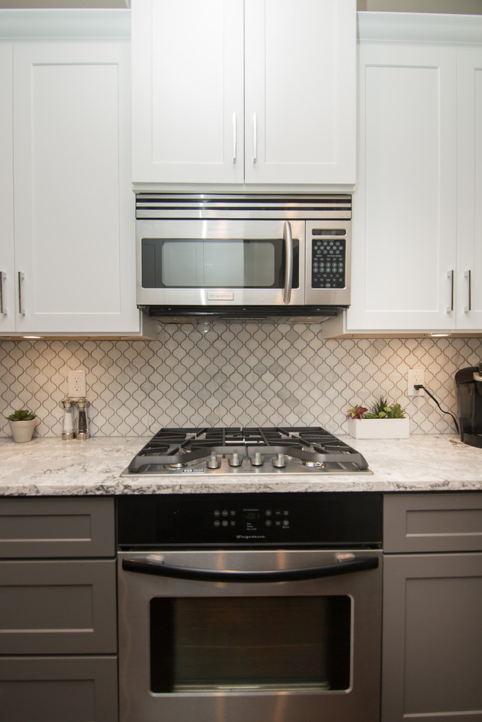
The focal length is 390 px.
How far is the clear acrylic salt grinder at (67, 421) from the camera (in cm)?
171.1
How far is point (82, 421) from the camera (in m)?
1.715
